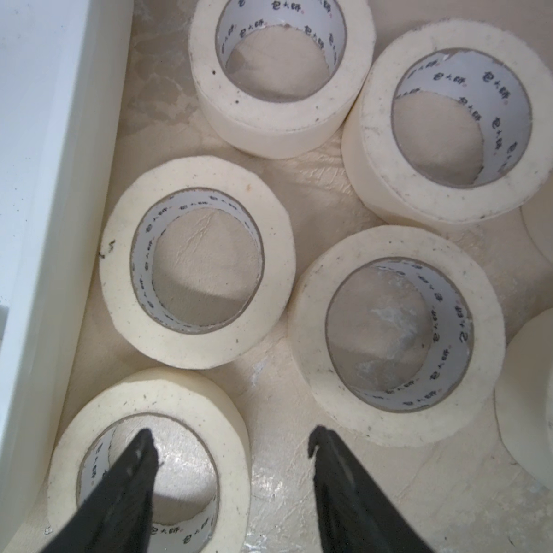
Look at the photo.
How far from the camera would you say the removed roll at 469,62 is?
0.193 m

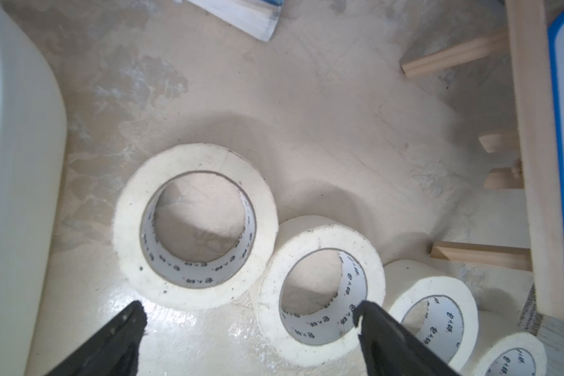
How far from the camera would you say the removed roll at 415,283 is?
0.203 m

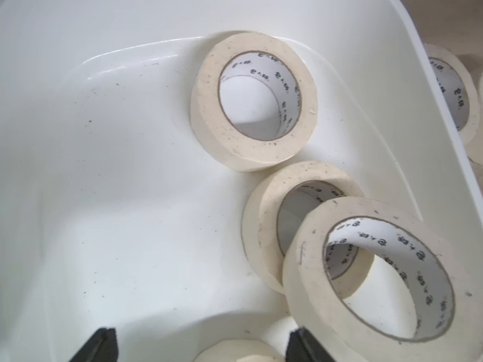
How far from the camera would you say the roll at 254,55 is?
0.247 m

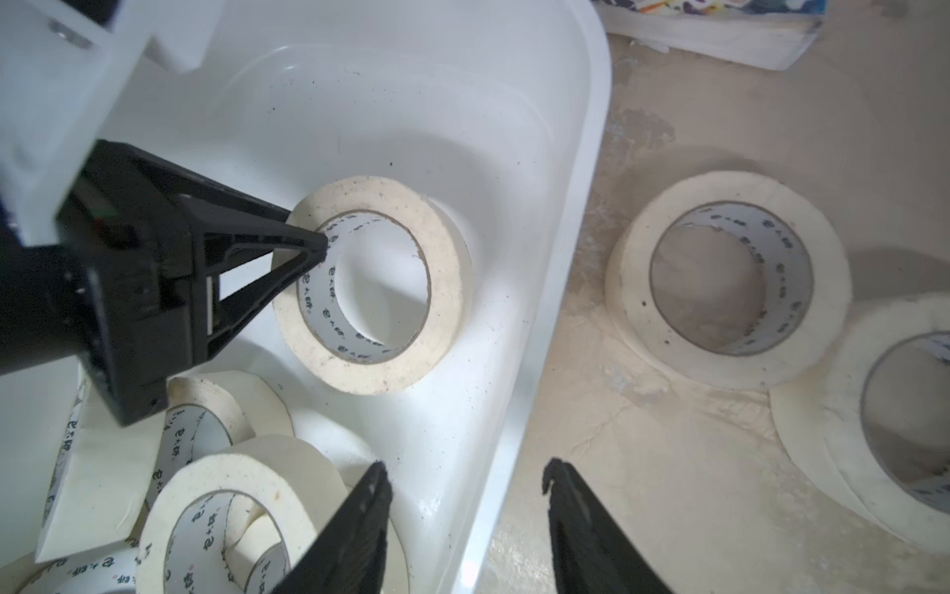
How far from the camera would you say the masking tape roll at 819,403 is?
0.172 m

